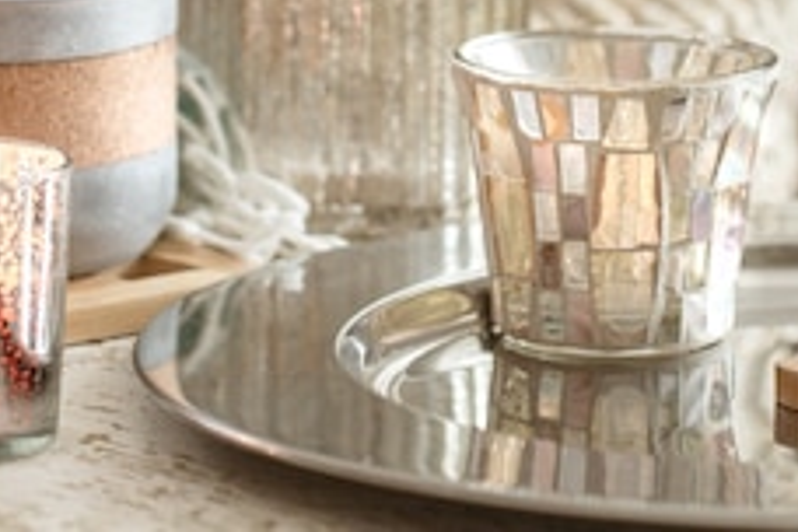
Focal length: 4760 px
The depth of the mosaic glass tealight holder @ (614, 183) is 114.2 centimetres.
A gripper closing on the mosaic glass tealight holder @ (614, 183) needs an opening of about 7.7 centimetres.
